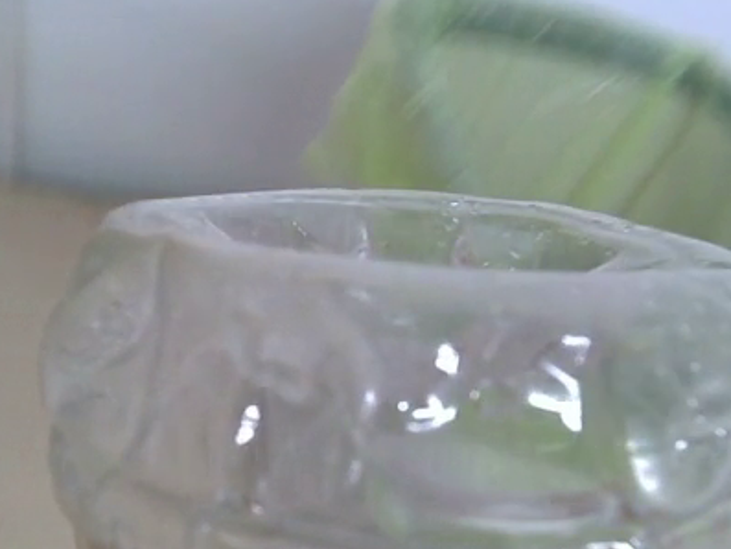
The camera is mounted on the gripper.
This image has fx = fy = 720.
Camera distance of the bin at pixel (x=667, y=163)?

42.0 cm.

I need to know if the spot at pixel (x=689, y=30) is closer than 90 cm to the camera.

yes

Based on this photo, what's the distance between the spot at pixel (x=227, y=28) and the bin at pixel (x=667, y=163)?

Looks like 30.3 cm.

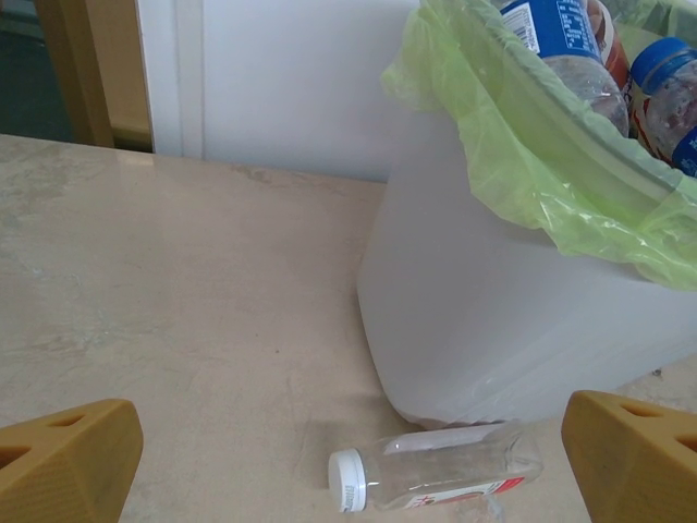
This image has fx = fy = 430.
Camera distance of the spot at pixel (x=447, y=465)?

30.7 cm.

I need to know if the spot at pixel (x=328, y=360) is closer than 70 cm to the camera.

yes

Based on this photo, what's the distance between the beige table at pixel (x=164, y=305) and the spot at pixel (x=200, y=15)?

Looks like 29.6 cm.

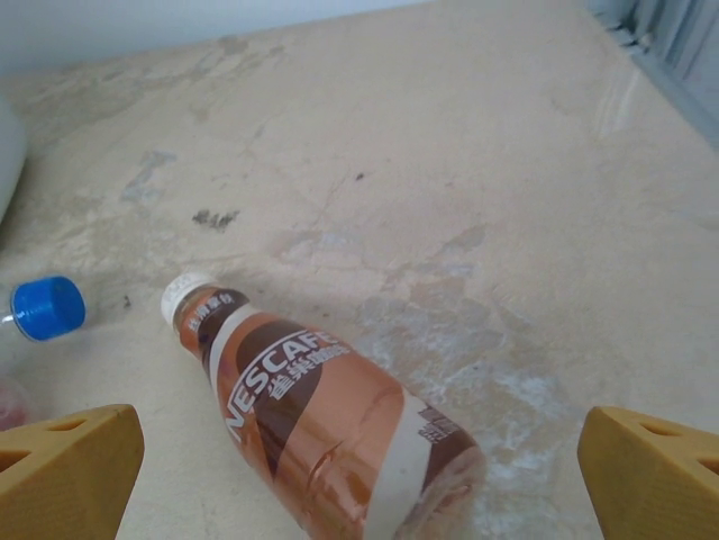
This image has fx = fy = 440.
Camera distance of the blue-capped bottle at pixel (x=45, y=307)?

21.3 cm.

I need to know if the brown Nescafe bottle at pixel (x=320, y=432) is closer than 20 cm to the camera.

yes

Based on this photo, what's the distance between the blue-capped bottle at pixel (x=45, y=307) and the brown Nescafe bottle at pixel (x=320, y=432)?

Looks like 16.4 cm.

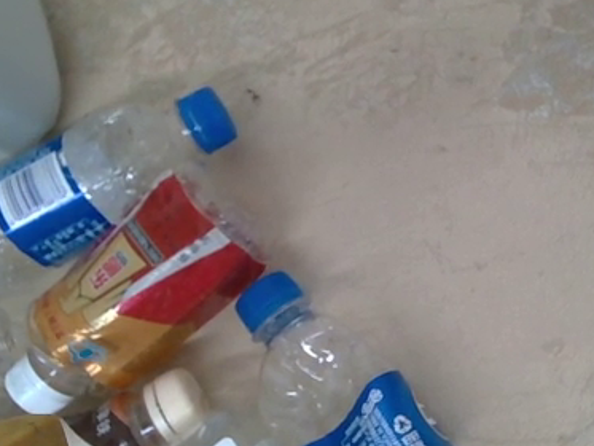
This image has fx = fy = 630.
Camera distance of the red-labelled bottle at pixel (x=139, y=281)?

27.4 cm.

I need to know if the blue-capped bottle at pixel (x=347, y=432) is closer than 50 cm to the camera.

yes

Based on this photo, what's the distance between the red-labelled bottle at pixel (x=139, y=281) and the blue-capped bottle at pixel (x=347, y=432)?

Looks like 10.7 cm.

